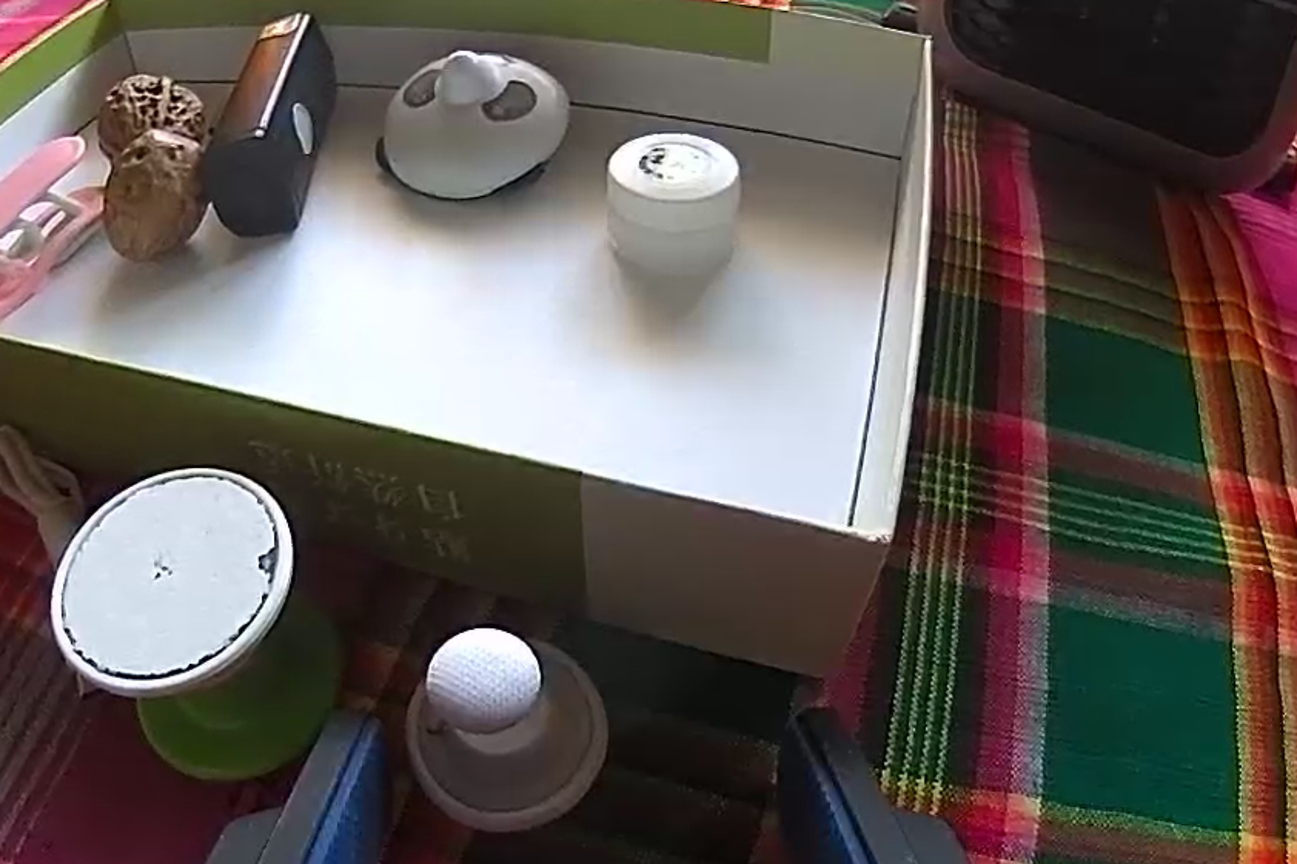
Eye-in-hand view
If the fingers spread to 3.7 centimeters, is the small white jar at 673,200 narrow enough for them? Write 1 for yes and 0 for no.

1

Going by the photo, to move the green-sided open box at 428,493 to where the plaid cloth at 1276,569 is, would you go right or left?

right

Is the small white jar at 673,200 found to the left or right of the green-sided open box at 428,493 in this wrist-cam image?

right

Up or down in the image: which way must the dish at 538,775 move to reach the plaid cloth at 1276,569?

up

